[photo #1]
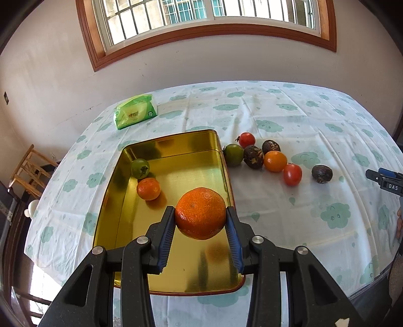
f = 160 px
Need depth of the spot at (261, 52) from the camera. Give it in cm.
60.2
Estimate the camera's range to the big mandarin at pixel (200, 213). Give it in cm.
10.1
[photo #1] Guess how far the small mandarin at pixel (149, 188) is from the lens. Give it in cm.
22.0
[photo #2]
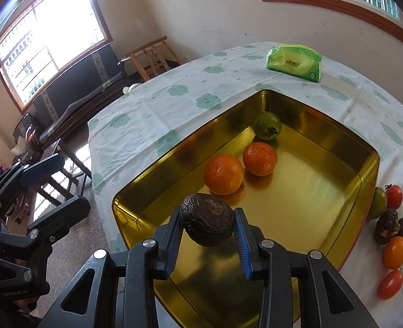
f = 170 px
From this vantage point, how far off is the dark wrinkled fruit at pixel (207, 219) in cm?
10.1
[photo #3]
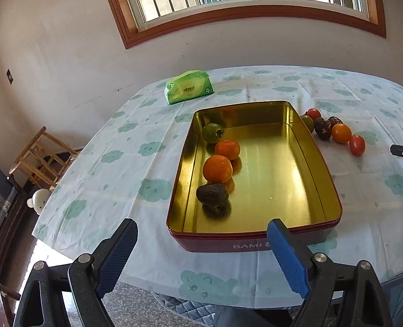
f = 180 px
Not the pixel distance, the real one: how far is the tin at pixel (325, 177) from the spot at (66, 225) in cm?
42.2
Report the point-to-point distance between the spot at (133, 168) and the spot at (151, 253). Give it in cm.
17.9
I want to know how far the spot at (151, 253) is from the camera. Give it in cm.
19.5
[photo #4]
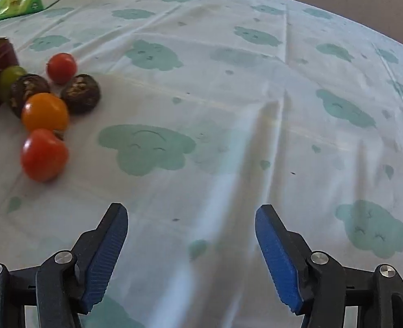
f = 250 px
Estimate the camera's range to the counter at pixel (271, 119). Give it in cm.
19.7
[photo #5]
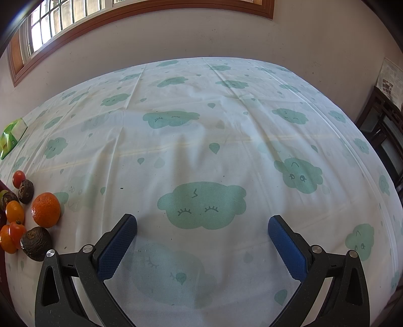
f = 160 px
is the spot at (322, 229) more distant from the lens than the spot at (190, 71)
No
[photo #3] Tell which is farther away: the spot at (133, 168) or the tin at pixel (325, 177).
spot at (133, 168)
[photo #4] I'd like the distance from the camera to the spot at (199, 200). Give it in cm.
15.1
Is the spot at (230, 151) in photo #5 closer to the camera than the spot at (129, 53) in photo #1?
Yes
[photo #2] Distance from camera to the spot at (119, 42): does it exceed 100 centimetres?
Yes
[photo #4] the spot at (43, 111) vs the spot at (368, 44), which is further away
spot at (368, 44)
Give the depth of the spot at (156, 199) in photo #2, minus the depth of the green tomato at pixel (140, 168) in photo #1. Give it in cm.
-6.3
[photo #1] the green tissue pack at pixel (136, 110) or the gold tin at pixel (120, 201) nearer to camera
gold tin
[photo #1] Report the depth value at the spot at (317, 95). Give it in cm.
43.5
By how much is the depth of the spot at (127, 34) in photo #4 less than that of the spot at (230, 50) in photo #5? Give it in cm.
29.4
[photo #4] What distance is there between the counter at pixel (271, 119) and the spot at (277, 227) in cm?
12.0
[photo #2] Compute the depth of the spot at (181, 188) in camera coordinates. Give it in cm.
19.2
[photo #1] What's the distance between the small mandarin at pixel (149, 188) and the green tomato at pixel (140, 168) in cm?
5.0
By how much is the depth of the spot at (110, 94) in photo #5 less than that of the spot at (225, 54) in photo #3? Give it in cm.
54.4
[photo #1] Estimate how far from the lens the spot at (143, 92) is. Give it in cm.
81.8
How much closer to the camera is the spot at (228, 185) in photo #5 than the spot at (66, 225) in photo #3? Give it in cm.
12.5
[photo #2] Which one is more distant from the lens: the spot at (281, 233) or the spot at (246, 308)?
spot at (281, 233)
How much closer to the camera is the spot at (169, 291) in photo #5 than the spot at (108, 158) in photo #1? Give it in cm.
25.6
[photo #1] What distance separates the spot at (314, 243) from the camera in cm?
14.9
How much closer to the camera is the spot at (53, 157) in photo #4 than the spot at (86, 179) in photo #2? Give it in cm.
104.2
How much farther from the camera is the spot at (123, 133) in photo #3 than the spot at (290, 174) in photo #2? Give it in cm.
27.7
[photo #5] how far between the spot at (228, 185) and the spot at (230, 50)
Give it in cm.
72.6
